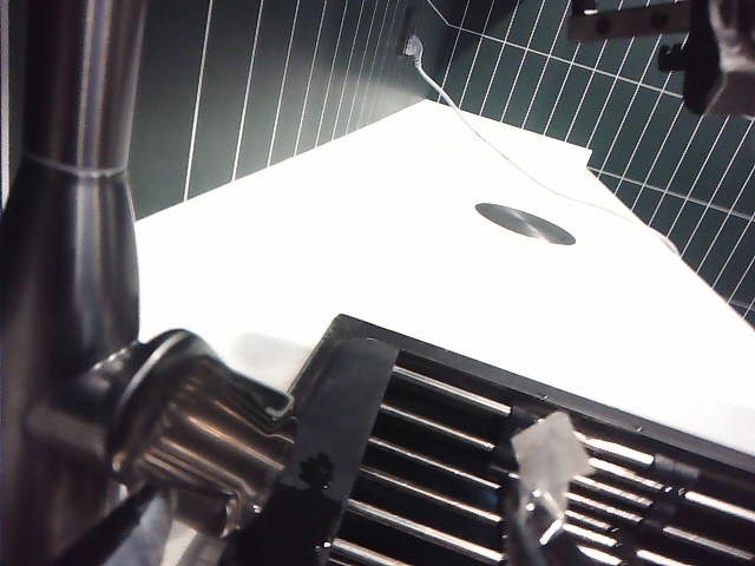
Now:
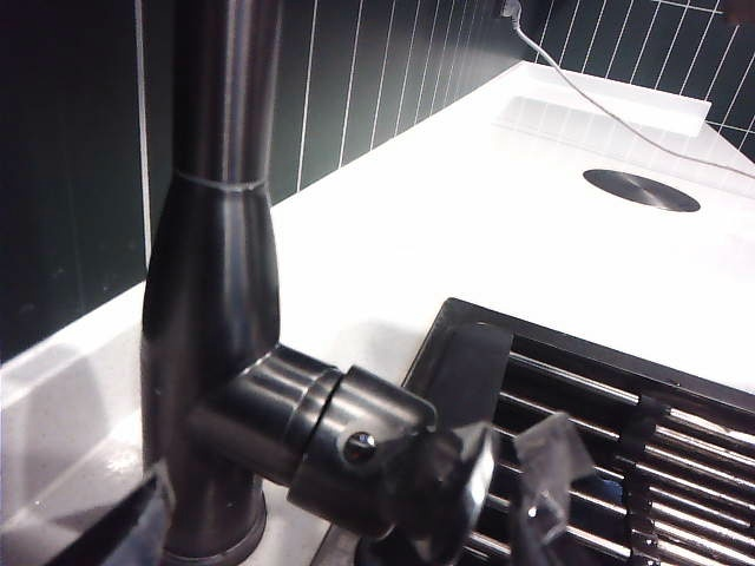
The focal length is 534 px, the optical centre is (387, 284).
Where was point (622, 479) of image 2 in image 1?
[496, 488]
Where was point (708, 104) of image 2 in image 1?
[589, 151]
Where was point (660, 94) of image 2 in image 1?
[547, 140]
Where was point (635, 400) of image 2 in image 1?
[507, 411]
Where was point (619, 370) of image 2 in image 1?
[494, 384]
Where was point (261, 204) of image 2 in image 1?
[120, 192]
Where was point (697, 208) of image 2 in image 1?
[573, 241]
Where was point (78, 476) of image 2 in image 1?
out of view
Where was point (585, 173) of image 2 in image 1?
[477, 206]
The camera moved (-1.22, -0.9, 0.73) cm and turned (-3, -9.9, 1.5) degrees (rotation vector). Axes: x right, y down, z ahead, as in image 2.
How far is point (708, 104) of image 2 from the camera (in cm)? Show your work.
In image 1: (589, 151)
Lens distortion: small
Without the rotation = (589, 151) rotated by (3, 9.9, -1.5) degrees = (703, 101)
Disparity in x = 703 − 708 = -5 px, too small to triangulate
Depth ≈ 155.9 cm
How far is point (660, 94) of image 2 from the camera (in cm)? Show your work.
In image 1: (547, 140)
Lens distortion: small
Without the rotation = (547, 140) rotated by (3, 9.9, -1.5) degrees = (653, 92)
Disparity in x = 653 − 660 = -7 px, too small to triangulate
Depth ≈ 158.6 cm
